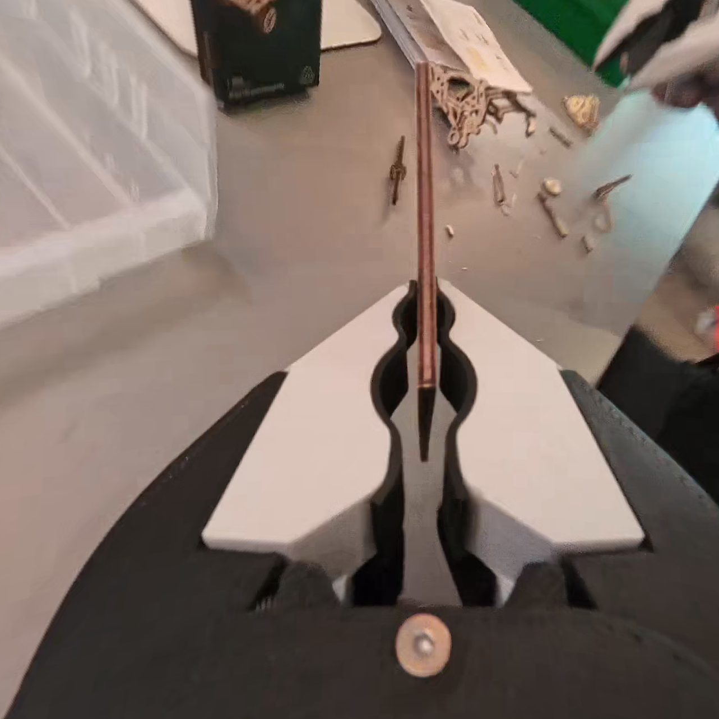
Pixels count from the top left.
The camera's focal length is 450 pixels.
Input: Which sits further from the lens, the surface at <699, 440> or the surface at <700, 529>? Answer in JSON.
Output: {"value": "surface at <699, 440>"}
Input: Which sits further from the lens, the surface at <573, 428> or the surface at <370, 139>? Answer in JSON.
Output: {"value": "surface at <370, 139>"}
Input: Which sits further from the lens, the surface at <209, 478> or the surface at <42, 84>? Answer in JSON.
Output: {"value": "surface at <42, 84>"}
